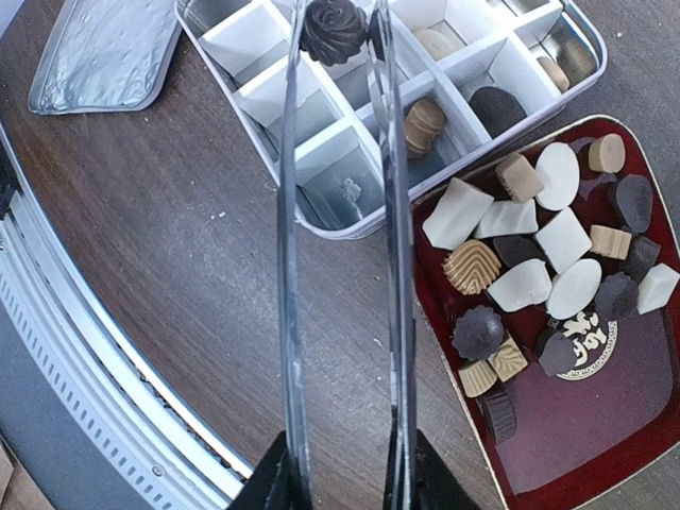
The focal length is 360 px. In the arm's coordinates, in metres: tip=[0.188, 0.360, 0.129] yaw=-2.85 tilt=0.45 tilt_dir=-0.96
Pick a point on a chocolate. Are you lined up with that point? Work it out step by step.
Chocolate: pixel (478, 334)
Spot straight below the gripper: (380, 345)
Error right in the picture: about 0.054 m
Error up in the picture: about 0.011 m
Picture right, in the arm's axes = (cos(yaw), sin(yaw)) = (cos(-2.85), sin(-2.85)) = (-0.958, -0.287)
Picture up, in the arm's axes = (-sin(yaw), cos(yaw)) = (0.287, -0.958)
Move = error right * picture right + error up * picture up = 0.054 * (-0.958, -0.287) + 0.011 * (0.287, -0.958) = (-0.049, -0.026) m
Target = tip + move = (0.188, 0.360) + (-0.049, -0.026) = (0.139, 0.334) m
Distance to move = sqrt((-0.049)^2 + (-0.026)^2) = 0.055 m
Lined up (within 0.02 m)? 0.055 >= 0.02, so no
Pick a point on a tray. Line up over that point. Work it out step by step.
Tray: pixel (502, 37)
Spot straight below the gripper: (380, 345)
Error right in the picture: about 0.069 m
Error up in the picture: about 0.159 m
Picture right, in the arm's axes = (cos(yaw), sin(yaw)) = (cos(-2.85), sin(-2.85)) = (-0.958, -0.287)
Picture up, in the arm's axes = (-sin(yaw), cos(yaw)) = (0.287, -0.958)
Move = error right * picture right + error up * picture up = 0.069 * (-0.958, -0.287) + 0.159 * (0.287, -0.958) = (-0.020, -0.172) m
Target = tip + move = (0.188, 0.360) + (-0.020, -0.172) = (0.168, 0.188) m
Distance to move = sqrt((-0.020)^2 + (-0.172)^2) = 0.173 m
Lined up already (within 0.02 m)? 0.173 >= 0.02, so no
